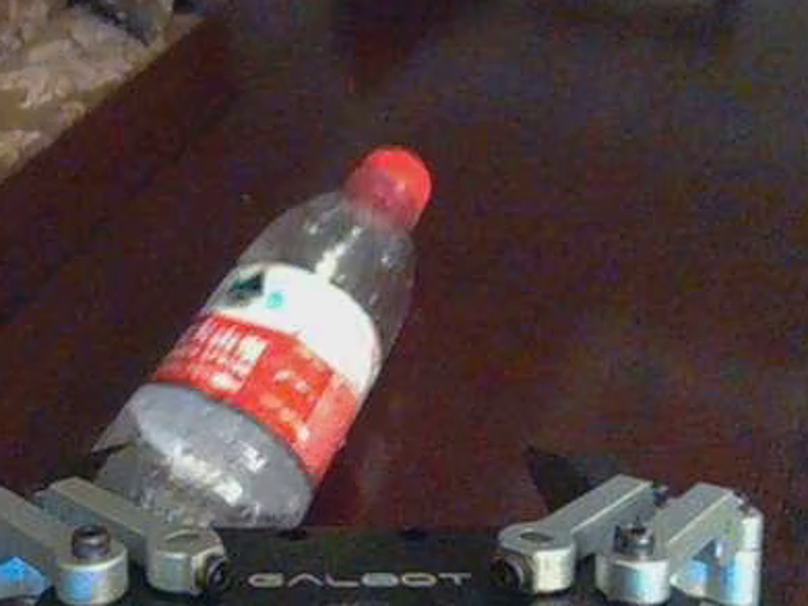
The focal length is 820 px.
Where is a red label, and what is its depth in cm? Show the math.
Pixel: (251, 367)
Opposite edges: (185, 333), (344, 433)
Span in pixels = √((344 − 185)² + (433 − 333)²) = 188 px
True span ≈ 5.9 cm
Depth = focal length × true span / span in pixels = 820 × 5.9 / 188 = 25.7 cm
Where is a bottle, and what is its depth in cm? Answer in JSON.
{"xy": [232, 435], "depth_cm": 23.5}
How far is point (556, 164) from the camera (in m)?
0.392
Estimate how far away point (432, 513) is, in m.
0.274
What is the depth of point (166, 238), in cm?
38.5
